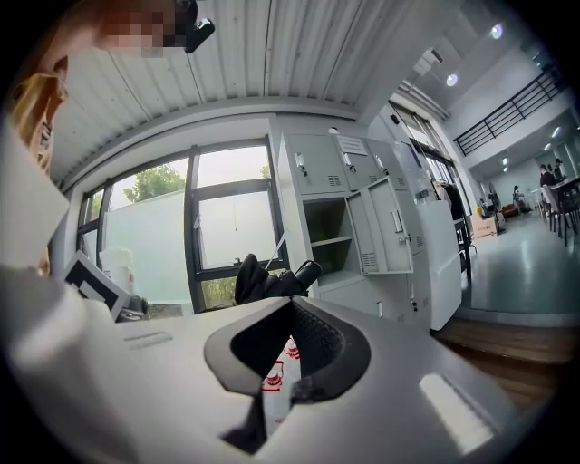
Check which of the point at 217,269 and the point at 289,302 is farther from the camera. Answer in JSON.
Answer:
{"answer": "point at 217,269"}
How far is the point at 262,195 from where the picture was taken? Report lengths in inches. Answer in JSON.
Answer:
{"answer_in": 55.1}
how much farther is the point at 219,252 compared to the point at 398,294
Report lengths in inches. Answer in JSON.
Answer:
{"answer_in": 23.9}
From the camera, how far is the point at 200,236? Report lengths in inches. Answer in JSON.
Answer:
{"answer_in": 48.8}
